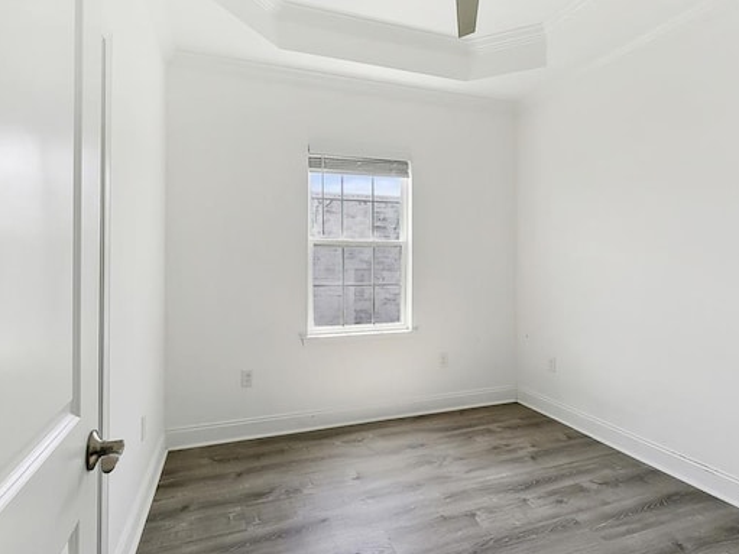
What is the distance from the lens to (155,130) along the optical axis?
8.21 ft

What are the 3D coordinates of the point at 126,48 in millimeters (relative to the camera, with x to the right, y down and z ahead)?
(-1005, -947, 1825)

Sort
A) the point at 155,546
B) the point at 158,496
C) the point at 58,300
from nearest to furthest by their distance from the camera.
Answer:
the point at 58,300 < the point at 155,546 < the point at 158,496

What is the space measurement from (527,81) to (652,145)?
1.11 metres

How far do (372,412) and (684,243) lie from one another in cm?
238

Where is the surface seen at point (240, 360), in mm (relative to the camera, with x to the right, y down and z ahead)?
(-898, 585, 3092)

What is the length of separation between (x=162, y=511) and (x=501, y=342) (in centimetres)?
279

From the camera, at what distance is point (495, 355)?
3.82 m

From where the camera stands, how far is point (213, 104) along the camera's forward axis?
299cm

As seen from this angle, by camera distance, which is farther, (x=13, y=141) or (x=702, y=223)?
(x=702, y=223)

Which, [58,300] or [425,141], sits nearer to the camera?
[58,300]

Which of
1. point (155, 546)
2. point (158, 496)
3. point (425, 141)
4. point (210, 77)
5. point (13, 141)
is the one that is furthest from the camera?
point (425, 141)

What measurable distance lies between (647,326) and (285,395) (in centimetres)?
247

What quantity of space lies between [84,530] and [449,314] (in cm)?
308

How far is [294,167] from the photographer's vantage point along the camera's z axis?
10.5ft

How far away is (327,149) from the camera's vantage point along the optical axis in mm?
3262

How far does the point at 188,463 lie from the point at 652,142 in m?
3.48

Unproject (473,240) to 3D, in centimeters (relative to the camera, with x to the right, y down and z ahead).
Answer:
(89, -31, 373)

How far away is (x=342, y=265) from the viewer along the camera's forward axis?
3.42 m

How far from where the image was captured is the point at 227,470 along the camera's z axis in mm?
2647

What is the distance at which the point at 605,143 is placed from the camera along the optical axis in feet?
9.79

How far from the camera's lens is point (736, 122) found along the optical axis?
2222 mm

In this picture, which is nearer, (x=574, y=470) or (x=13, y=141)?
(x=13, y=141)
